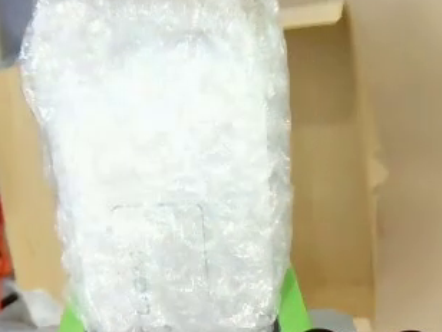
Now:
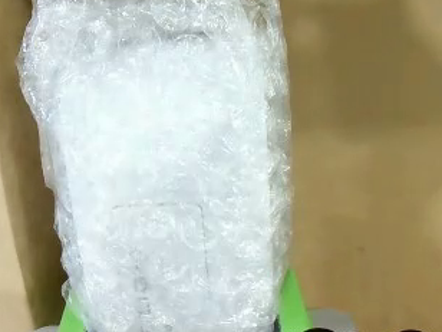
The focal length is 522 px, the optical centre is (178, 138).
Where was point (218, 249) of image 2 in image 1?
moved
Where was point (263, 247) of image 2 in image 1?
moved
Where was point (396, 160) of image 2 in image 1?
hidden
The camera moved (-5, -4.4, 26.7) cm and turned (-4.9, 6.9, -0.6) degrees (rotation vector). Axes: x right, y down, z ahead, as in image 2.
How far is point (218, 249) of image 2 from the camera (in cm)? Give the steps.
Match in image 1: it moved, so can't triangulate
Depth ≈ 11.4 cm
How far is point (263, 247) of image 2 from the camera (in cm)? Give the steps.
Match in image 1: it moved, so can't triangulate
Depth ≈ 11.4 cm
